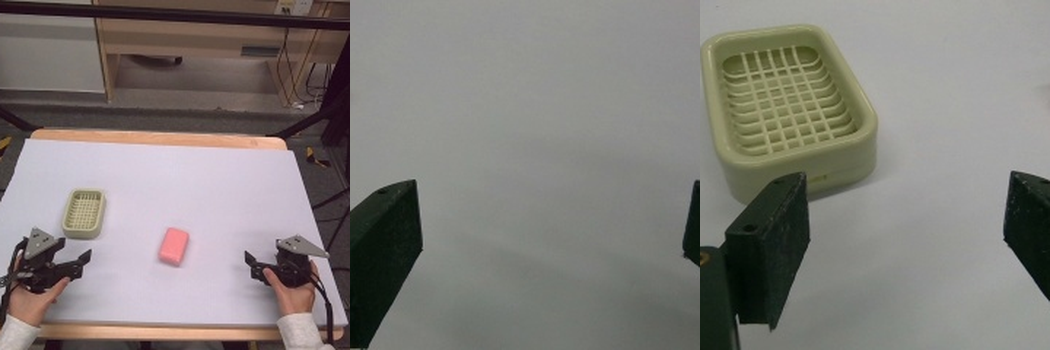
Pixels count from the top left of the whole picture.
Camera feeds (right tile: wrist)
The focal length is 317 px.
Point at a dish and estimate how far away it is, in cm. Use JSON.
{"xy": [786, 107], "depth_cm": 19.3}
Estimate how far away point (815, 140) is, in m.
0.18
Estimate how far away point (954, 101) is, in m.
0.23
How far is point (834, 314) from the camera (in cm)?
13.8
